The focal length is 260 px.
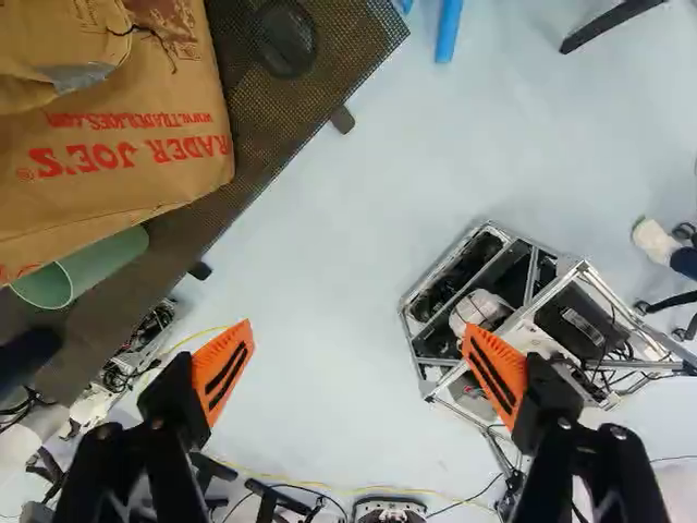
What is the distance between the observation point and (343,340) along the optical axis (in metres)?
1.329

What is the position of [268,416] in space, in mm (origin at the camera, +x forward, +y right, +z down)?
(1523, -531, 863)

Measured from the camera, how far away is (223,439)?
1.590 metres

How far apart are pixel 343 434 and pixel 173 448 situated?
178.2cm

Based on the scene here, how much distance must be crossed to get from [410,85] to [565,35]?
55.8 cm

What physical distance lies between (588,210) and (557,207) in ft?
0.472

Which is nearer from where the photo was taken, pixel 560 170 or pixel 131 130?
pixel 131 130

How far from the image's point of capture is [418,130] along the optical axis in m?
0.975

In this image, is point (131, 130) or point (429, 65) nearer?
point (131, 130)

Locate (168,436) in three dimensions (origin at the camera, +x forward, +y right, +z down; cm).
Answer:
(9.8, -7.3, 6.4)

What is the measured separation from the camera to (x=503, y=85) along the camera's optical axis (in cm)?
92.5

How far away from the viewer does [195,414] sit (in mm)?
114

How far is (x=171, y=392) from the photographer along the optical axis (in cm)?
11.2

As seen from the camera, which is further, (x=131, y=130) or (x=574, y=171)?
(x=574, y=171)

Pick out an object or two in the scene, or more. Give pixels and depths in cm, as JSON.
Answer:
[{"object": "bag", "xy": [120, 142], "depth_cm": 25.2}]

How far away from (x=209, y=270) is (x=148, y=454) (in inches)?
47.74

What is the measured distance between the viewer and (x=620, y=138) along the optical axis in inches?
38.93

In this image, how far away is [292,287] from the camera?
3.951 feet
